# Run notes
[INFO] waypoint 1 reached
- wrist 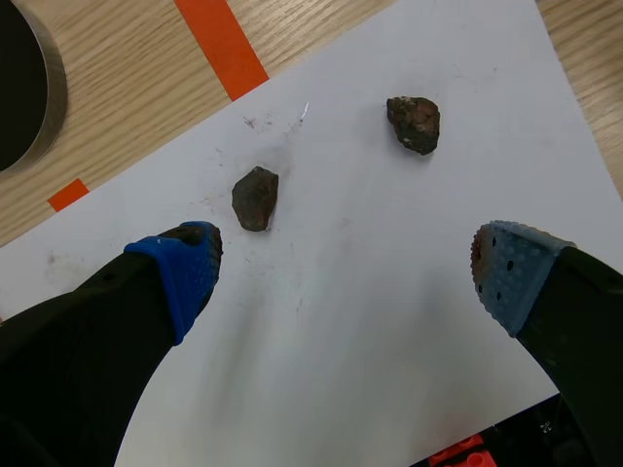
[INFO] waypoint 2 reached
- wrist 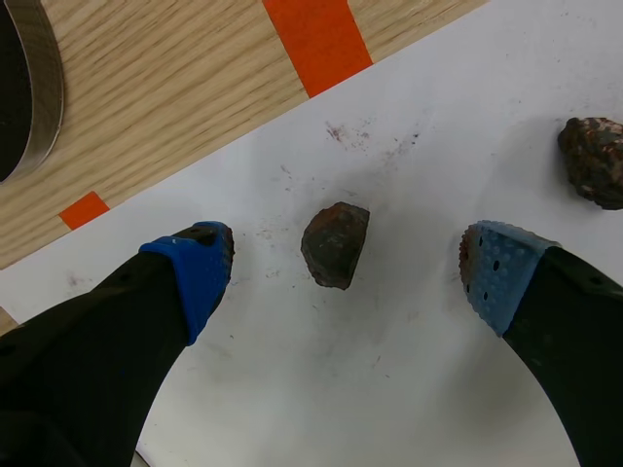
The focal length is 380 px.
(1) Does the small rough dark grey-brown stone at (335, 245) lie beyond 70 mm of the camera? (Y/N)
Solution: Y
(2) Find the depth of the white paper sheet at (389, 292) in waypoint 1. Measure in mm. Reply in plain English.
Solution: Roughly 191 mm from the viewpoint.
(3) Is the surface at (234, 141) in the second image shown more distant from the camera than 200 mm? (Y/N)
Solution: N
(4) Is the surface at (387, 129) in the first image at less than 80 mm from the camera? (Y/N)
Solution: N
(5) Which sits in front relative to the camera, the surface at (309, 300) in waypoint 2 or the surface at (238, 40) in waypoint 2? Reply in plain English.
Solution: Pretty sure it's the surface at (238, 40) in waypoint 2.
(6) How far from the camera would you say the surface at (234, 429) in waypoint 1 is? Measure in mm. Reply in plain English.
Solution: The surface at (234, 429) in waypoint 1 sits about 205 mm away.
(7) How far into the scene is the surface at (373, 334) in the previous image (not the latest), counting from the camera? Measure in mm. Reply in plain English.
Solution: About 195 mm.
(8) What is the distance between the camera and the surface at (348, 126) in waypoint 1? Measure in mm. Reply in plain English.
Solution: Close to 176 mm.
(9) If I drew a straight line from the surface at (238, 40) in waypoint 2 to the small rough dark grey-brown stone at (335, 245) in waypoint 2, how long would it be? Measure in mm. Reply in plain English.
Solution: That's roughly 64 mm.
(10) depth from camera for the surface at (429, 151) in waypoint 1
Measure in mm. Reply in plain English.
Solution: Close to 170 mm.
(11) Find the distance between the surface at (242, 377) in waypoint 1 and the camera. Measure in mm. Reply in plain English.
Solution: About 199 mm.
